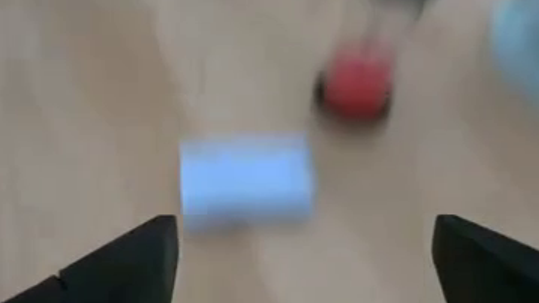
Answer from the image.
Prompt: Say whether the small blue block at <246, 173> is less than 8 cm from the pincer tips.
Response: no

